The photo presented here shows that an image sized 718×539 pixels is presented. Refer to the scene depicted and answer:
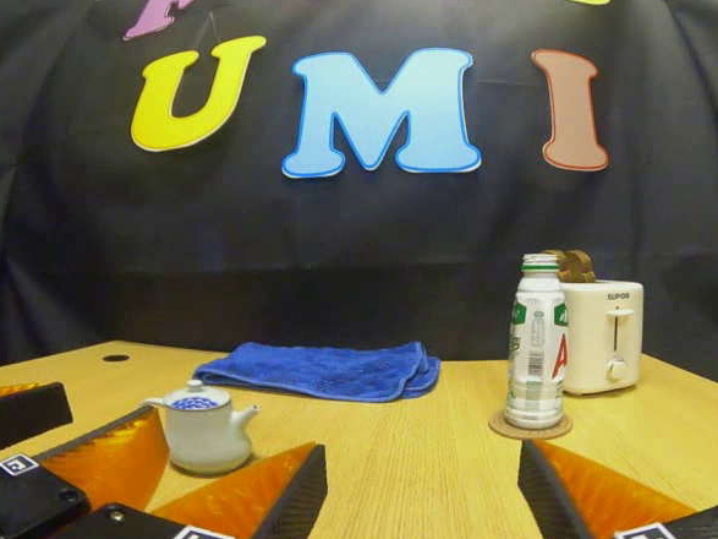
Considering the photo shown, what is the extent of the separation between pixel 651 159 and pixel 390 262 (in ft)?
2.000

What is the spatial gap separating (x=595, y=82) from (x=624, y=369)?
2.212ft

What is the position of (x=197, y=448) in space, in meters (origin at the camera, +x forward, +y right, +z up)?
(0.269, -0.139, -0.161)

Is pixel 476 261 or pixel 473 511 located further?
pixel 476 261

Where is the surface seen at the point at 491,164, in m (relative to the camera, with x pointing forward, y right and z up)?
(0.637, 0.227, 0.212)

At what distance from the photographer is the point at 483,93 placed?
0.640 meters

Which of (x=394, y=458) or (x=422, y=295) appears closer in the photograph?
(x=394, y=458)

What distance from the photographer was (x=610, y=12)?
62.1 centimetres

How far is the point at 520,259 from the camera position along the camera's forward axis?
25.50 inches

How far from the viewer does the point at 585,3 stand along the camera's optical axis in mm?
627

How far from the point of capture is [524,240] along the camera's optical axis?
0.648m

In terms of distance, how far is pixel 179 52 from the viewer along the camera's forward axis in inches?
28.64

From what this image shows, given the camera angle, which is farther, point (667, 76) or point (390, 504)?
point (667, 76)

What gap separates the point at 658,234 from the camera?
0.621 metres

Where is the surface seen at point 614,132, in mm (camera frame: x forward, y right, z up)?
(635, 515, 333)

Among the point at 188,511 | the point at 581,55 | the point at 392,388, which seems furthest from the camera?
the point at 581,55

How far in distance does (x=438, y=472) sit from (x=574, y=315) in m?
0.284

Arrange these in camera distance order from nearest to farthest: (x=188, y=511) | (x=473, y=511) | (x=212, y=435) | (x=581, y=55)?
(x=188, y=511) < (x=473, y=511) < (x=212, y=435) < (x=581, y=55)

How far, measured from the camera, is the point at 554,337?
13.43 inches

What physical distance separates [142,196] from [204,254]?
0.719ft

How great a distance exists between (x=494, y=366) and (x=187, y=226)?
0.641m

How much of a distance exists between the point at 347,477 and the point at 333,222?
481mm

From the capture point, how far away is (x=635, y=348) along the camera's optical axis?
0.411 m
